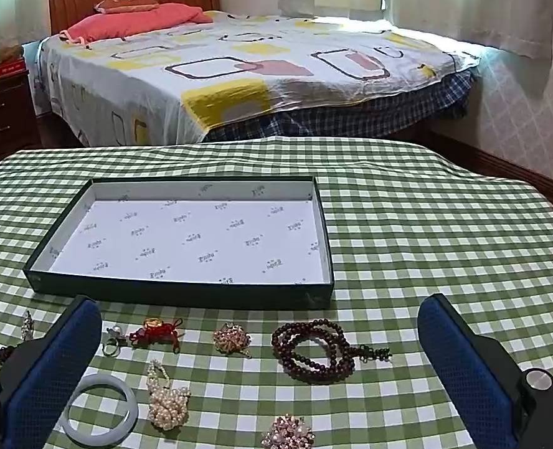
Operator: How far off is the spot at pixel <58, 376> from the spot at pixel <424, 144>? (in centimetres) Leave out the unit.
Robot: 194.2
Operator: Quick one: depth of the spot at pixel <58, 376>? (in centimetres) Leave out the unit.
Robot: 8.0
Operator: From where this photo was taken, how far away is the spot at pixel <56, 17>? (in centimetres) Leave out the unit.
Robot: 198.3
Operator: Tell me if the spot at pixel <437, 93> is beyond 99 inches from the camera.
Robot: no
